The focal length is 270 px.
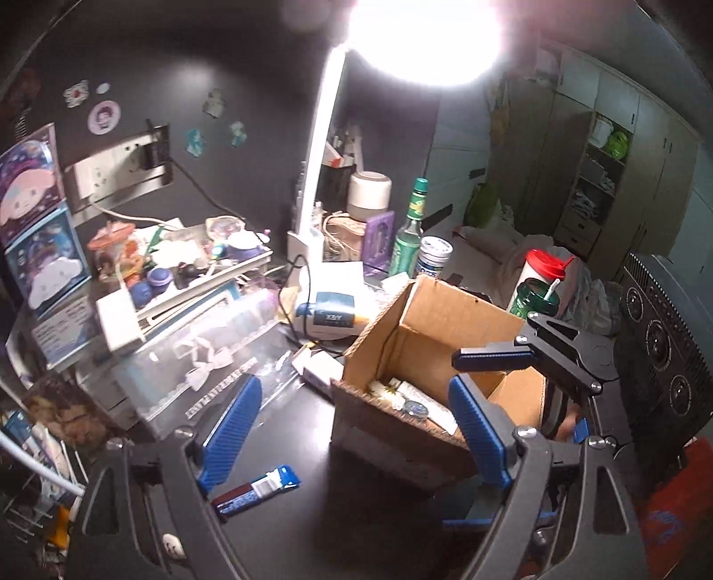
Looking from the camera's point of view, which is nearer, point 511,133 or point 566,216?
point 511,133

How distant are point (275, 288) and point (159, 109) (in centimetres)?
36.7

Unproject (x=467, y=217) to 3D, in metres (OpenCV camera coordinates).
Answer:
(0.632, -0.474, 1.404)

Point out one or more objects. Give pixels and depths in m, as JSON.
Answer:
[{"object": "dark bench", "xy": [285, 518], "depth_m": 0.236}, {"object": "white desk lamp", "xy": [321, 147], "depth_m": 0.356}, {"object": "green bottle", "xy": [410, 228], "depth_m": 0.481}]

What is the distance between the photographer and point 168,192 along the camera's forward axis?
34.1 cm

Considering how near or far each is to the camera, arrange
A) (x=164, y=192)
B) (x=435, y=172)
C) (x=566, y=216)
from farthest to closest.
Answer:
1. (x=566, y=216)
2. (x=435, y=172)
3. (x=164, y=192)

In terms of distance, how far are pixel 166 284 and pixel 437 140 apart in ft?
3.003

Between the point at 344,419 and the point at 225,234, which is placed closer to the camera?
the point at 344,419

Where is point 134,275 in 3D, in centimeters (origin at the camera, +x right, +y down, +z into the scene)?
(-27.1, -3.2, 25.3)

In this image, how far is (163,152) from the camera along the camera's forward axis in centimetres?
26.4

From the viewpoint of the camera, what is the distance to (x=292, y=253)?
1.518ft

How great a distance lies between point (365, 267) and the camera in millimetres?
605

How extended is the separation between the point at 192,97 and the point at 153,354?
1.253ft

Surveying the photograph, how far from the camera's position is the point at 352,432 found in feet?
0.853

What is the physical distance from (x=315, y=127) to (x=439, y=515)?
0.538 meters

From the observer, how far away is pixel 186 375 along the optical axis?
270mm

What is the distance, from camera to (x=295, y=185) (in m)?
0.550

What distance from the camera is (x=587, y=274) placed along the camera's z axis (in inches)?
35.68
